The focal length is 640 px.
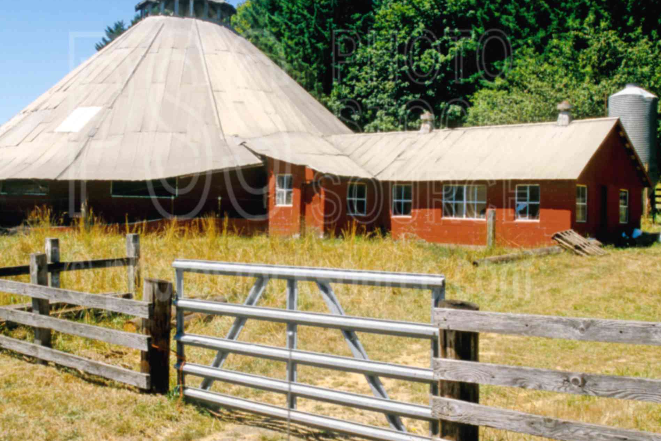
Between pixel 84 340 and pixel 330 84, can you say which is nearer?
pixel 84 340

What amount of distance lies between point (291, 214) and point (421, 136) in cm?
673

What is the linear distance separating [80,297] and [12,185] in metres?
22.3

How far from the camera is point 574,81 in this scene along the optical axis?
33375 millimetres

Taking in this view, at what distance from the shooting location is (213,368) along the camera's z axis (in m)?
6.07

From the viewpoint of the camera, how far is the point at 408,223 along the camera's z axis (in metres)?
24.1

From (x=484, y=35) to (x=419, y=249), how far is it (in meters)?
28.0

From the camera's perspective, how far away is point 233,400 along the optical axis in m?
5.81

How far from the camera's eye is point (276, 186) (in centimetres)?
2437

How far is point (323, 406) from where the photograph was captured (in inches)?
262

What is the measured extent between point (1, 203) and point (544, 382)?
2639 centimetres

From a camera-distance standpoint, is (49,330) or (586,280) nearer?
(49,330)

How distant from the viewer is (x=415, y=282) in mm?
4939

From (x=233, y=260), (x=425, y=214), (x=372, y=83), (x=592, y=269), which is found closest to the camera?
(x=233, y=260)

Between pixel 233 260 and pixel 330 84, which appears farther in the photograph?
pixel 330 84

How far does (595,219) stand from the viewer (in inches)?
888

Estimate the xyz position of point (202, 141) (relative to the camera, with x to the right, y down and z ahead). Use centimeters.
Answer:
(-520, -320, 2557)

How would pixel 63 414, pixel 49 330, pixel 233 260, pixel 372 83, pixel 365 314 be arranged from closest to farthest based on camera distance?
pixel 63 414, pixel 49 330, pixel 365 314, pixel 233 260, pixel 372 83

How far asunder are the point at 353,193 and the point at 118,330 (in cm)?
1838

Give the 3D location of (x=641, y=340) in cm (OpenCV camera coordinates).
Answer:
(189, 73, 408)

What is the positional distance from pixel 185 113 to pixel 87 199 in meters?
5.62

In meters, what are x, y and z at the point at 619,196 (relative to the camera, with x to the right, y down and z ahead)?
(10.70, -0.91, 24.43)

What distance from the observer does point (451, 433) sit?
4700mm
